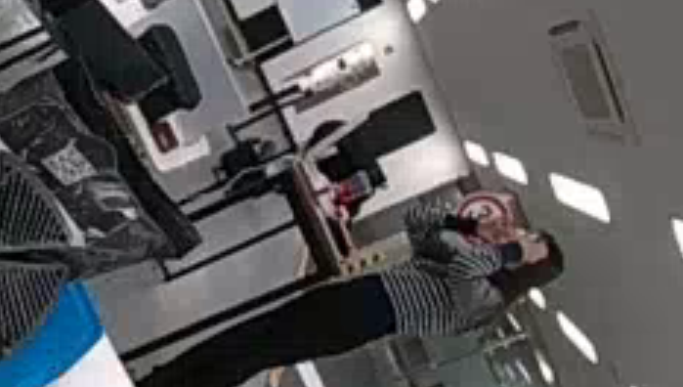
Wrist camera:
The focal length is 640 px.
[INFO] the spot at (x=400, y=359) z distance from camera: 8.00 m
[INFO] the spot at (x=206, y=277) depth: 3.88 m
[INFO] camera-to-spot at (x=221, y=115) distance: 1.68 m
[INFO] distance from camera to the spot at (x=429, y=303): 2.23 m
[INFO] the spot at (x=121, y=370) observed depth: 0.78 m
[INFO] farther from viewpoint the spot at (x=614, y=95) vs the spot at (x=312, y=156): the spot at (x=614, y=95)
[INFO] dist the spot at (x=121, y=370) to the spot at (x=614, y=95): 3.83 m
